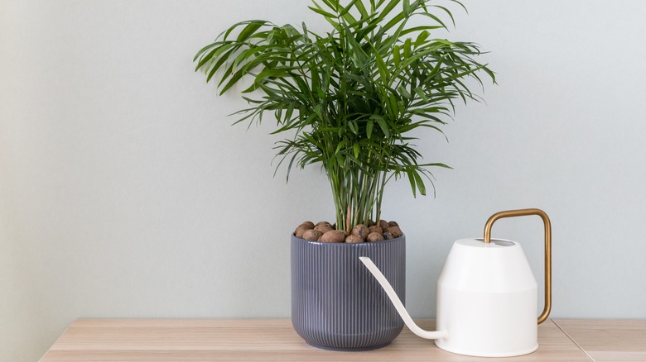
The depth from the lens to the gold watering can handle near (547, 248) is 1.2 m.
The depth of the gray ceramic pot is 1.1 m.
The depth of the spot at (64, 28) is 1.2 m.
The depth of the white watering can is 1.1 m.
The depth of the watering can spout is 1.1 m.
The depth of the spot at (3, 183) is 1.3 m.
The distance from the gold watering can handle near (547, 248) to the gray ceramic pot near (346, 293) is 0.3 m.
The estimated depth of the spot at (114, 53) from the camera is 1.2 m.
